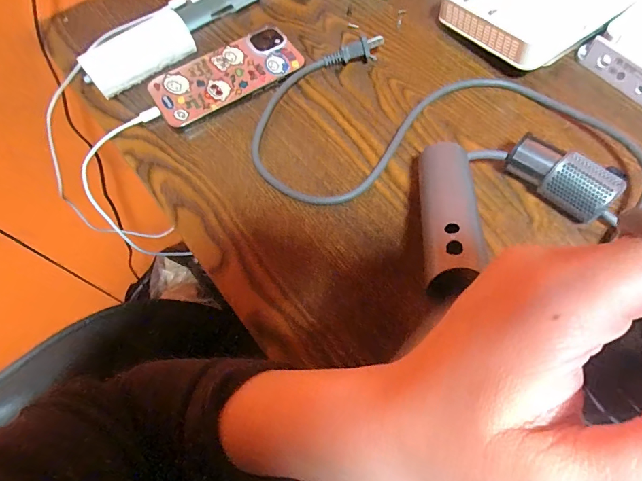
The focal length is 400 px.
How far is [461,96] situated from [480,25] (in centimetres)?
6.4

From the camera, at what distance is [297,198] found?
1.076ft

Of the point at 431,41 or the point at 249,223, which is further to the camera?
the point at 431,41

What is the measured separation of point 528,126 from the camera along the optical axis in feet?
1.134

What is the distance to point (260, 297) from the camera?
292mm

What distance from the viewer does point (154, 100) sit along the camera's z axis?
1.188 ft

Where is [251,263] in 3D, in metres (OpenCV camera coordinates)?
(-0.054, 0.018, 0.307)

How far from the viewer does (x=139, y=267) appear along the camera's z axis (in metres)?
0.813

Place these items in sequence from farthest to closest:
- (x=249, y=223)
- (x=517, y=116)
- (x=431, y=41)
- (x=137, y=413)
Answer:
(x=431, y=41)
(x=517, y=116)
(x=249, y=223)
(x=137, y=413)

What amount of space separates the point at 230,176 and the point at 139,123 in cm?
10.3

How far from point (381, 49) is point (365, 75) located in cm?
3.8

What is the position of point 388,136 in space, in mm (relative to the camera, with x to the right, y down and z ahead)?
(60, -91, 349)

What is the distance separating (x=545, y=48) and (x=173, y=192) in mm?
351

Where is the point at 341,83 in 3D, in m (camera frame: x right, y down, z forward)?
(0.020, -0.150, 0.378)

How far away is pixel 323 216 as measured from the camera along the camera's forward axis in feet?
1.050

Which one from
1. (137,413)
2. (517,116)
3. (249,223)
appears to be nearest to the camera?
(137,413)

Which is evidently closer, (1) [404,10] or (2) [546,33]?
(2) [546,33]

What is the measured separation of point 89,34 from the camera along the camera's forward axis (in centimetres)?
41.7

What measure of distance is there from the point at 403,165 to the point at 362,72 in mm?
113

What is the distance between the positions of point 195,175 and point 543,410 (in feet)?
1.015

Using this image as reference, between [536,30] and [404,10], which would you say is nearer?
[536,30]

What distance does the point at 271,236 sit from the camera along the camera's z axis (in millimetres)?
315

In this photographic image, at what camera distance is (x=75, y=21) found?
0.418m
